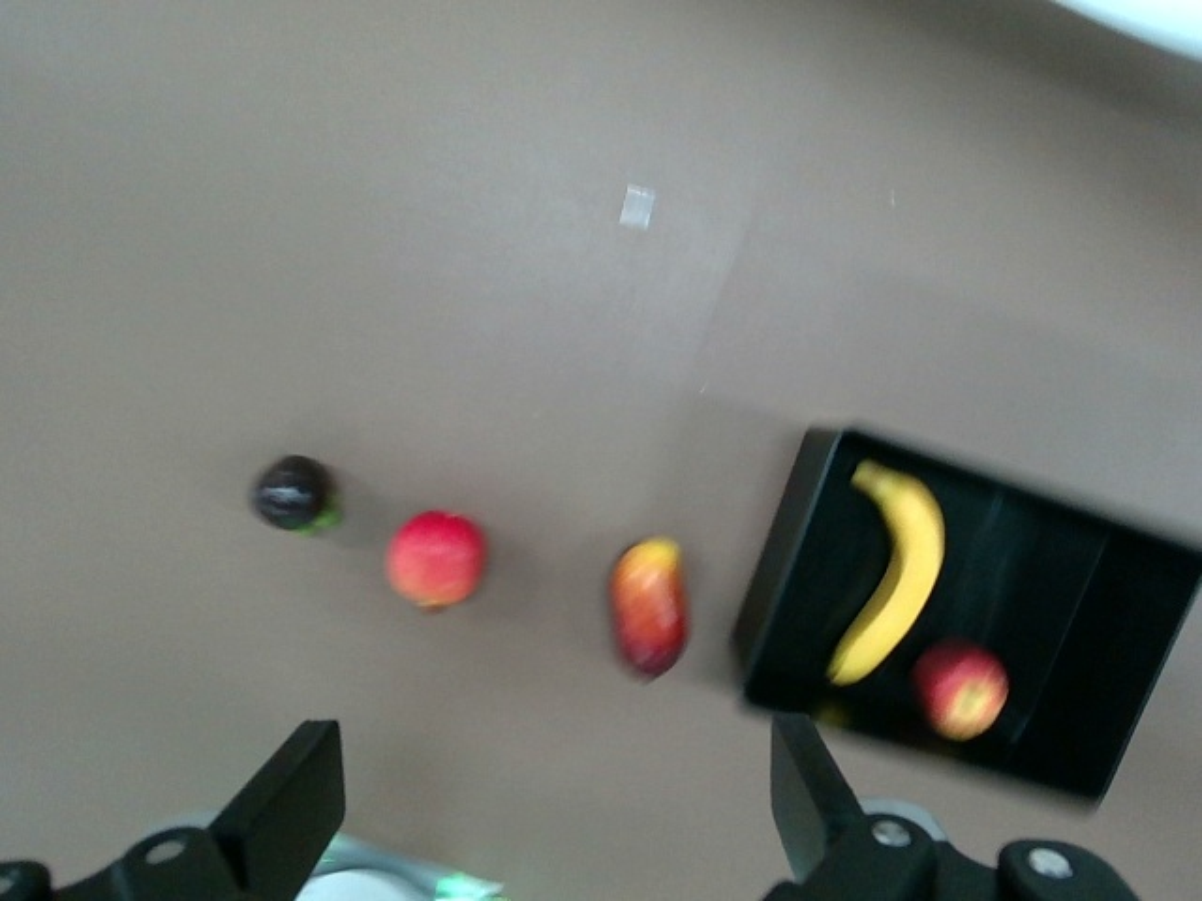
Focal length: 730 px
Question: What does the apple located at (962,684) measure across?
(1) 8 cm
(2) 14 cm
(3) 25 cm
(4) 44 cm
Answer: (1)

